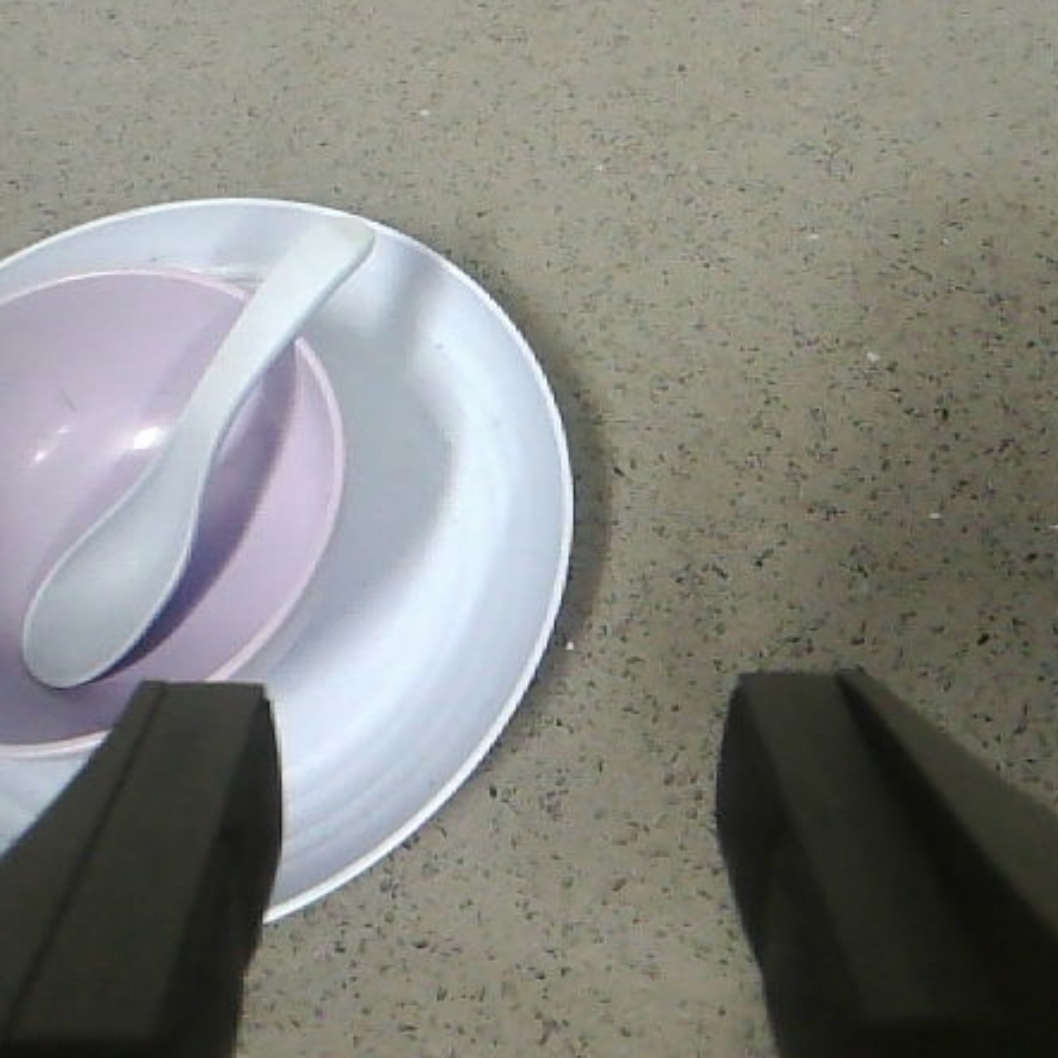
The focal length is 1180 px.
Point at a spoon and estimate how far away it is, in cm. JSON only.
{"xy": [111, 581], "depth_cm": 32.8}
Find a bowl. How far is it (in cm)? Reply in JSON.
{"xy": [15, 423], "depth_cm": 34.6}
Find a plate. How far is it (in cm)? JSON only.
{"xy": [431, 605], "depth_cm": 33.0}
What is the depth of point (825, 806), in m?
0.099
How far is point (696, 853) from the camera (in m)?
0.299
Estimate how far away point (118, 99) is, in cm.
45.7
